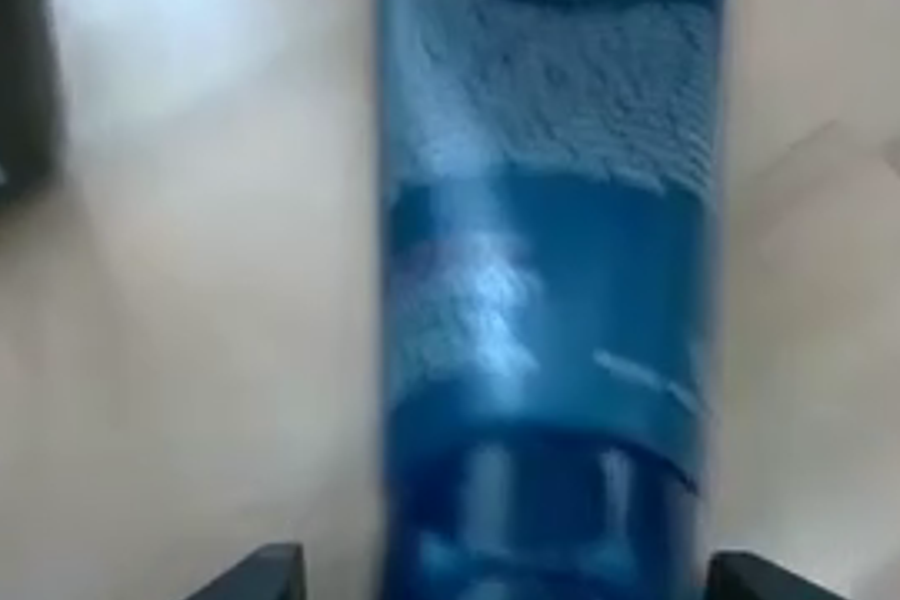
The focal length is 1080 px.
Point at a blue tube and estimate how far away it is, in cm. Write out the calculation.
Position in the image: (538, 311)
Edges: (381, 313), (707, 325)
Size in the image = √((707 − 381)² + (325 − 313)²) = 326 px
Physical size ≈ 3.0 cm
Depth = focal length × physical size / size in the image = 1080 × 3.0 / 326 = 9.9 cm
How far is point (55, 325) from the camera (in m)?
0.123
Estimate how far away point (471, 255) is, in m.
0.098
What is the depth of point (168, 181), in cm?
12.9
